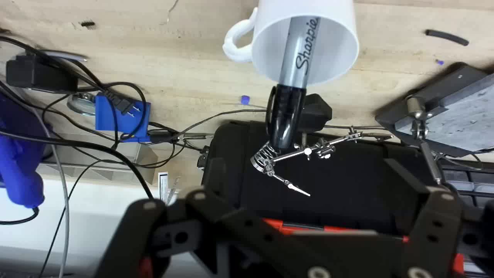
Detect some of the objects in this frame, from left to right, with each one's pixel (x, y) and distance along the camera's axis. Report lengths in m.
black power cord: [3, 131], 0.334 m
blue plastic block: [19, 160], 0.456 m
black power adapter: [32, 72], 0.332 m
blue plastic block: [104, 121], 0.463 m
black power cord: [123, 104], 0.430 m
black tube piece: [285, 103], 0.211 m
white mug: [336, 50], 0.211 m
black case: [348, 189], 0.440 m
black tube piece: [463, 41], 0.273 m
gray metal plate: [467, 122], 0.368 m

